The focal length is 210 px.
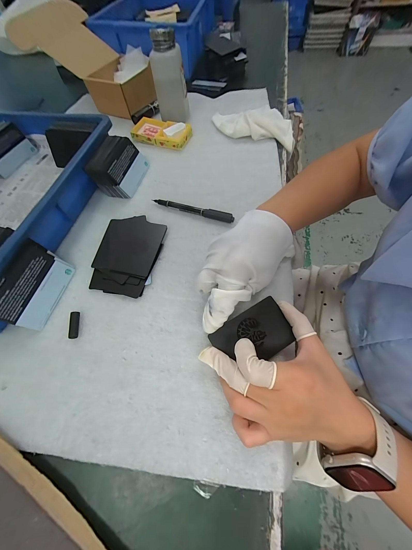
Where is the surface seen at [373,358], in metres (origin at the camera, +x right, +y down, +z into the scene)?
(0.182, 0.091, 0.225)

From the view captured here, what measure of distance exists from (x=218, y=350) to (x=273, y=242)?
0.125 meters

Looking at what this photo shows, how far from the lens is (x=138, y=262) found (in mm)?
275

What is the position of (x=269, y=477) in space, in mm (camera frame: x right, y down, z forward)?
(54, 173, 177)

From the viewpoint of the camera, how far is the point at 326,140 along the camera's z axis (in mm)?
1777

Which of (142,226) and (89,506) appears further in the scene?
(142,226)

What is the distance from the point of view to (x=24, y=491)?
0.181m

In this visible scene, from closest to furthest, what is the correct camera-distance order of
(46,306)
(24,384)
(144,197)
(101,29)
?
1. (24,384)
2. (46,306)
3. (144,197)
4. (101,29)

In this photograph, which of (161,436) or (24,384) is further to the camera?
(24,384)

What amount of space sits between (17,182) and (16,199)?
0.045m

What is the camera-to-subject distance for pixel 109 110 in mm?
453

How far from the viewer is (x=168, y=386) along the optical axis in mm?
215

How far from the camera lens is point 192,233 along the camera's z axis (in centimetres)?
30.2

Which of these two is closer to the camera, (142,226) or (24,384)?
(24,384)

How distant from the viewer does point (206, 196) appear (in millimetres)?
332

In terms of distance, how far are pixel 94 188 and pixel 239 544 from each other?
44.4 cm

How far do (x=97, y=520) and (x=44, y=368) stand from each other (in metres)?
0.147

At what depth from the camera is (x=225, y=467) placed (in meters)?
0.181

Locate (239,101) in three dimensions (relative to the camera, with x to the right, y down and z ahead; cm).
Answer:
(7.3, -37.6, 45.0)

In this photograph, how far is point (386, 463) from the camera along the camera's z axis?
15.9cm

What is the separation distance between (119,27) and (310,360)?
692mm

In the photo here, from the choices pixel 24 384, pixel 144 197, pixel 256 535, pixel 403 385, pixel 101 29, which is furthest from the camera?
pixel 101 29

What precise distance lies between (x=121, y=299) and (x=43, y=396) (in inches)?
4.85
